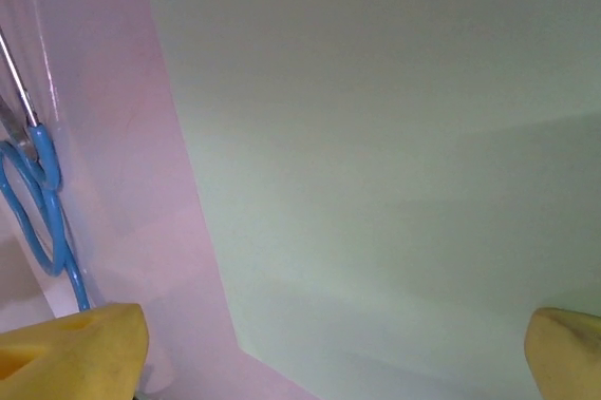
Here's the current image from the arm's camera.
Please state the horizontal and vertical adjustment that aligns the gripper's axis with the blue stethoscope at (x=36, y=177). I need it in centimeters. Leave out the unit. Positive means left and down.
(+23.1, +6.8)
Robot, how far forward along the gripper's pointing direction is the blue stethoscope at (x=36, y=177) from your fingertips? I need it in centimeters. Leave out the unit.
20.7
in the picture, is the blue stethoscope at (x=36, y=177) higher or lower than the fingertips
higher
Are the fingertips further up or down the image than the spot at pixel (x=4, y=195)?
down
